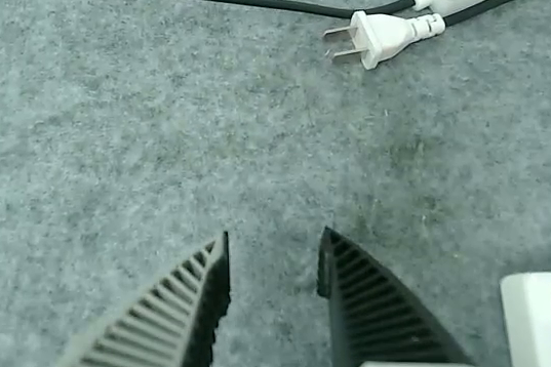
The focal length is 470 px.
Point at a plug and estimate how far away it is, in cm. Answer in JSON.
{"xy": [380, 36], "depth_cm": 15.5}
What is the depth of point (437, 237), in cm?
15.5
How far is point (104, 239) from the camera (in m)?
0.153
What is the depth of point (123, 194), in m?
0.157
